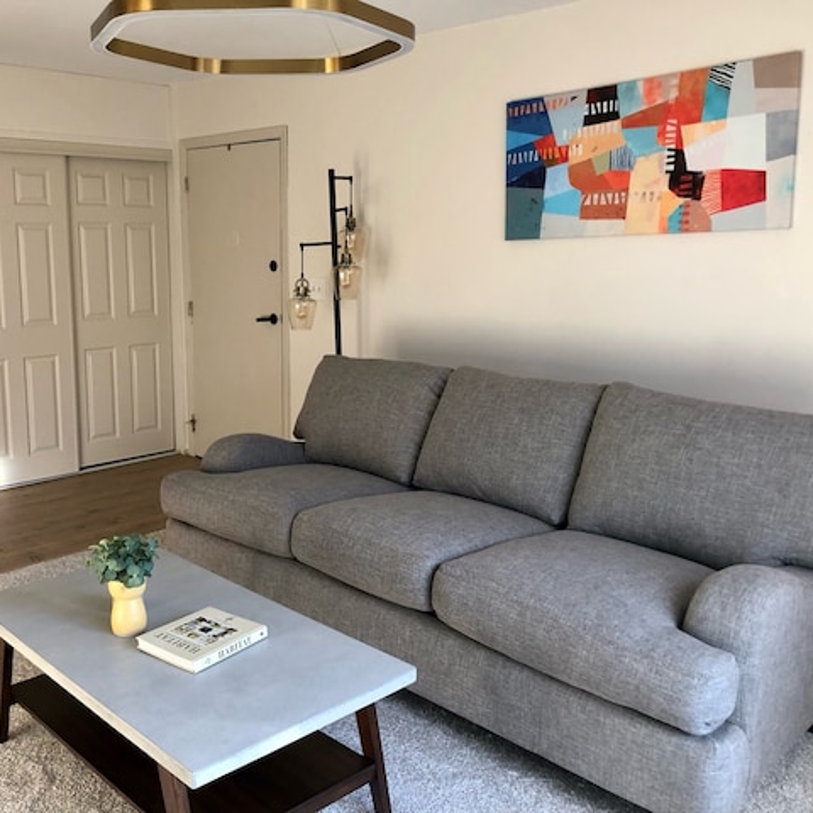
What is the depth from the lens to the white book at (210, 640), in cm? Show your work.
Opposite edges: (135, 640), (267, 631)
Physical span across the view ≈ 30.3 cm
Span in pixels = √((267 − 135)² + (640 − 631)²) = 132 px
Focal length ≈ 900 px
Depth = focal length × physical span ÷ span in pixels = 900 × 30.3 ÷ 132 = 206.6 cm
